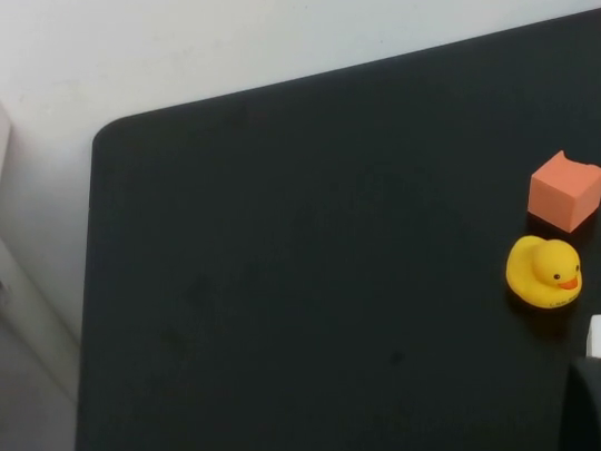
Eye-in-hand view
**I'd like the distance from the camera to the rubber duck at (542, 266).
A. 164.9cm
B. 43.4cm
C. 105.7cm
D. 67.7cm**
B. 43.4cm

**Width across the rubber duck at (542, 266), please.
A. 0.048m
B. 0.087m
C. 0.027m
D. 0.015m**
A. 0.048m

